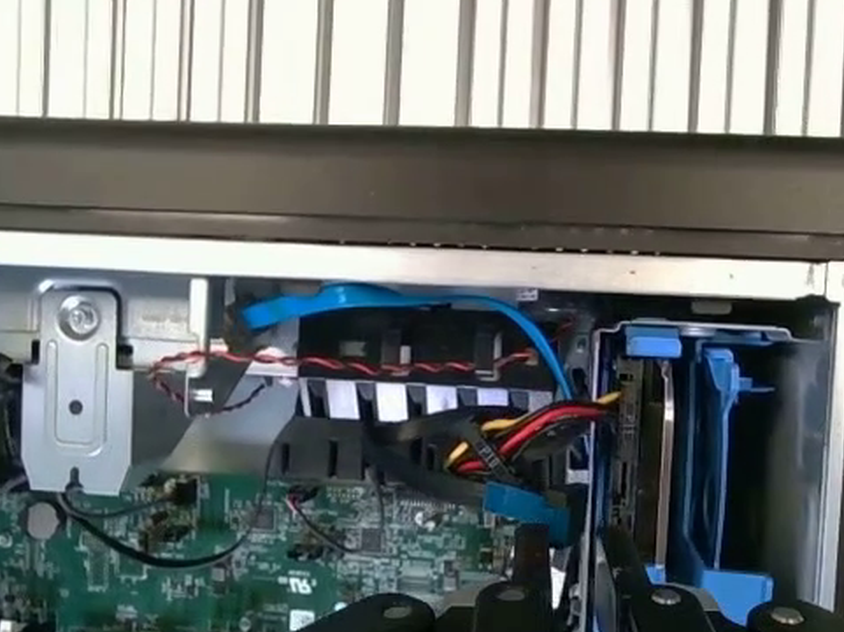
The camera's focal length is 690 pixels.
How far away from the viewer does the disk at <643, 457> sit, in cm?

roughly 22.0 cm

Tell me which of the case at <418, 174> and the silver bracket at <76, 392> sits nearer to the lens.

the case

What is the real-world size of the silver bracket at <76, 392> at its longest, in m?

roughly 0.083 m

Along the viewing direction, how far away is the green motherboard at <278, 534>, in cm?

roughly 36.9 cm

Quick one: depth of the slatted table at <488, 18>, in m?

roughly 0.375 m

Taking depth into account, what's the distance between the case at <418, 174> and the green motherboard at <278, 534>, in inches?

roughly 9.6 in

